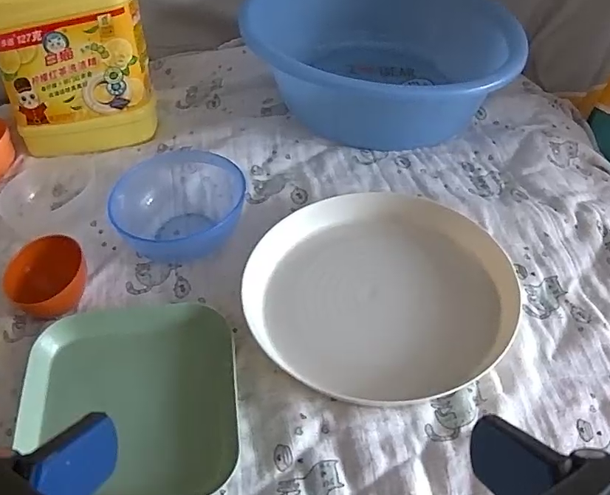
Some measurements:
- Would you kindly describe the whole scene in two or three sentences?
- Several household dishes rest on a wrinkled, light cloth printed with small animal drawings. A big basin and a labelled container stand towards the back, with small bowls and two flat dishes nearer the camera. Two gripper fingertips are visible along the bottom edge.
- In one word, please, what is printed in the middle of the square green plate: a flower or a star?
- Neither
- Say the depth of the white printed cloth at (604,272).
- ~402 mm
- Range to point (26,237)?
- ~445 mm
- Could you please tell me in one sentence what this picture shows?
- It shows an assortment of plastic bowls, plates and a basin, along with a labelled container, laid out on a printed cloth in front of a gripper.
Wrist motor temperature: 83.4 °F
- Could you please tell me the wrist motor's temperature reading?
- The wrist motor's temperature reading is 83.4 °F.
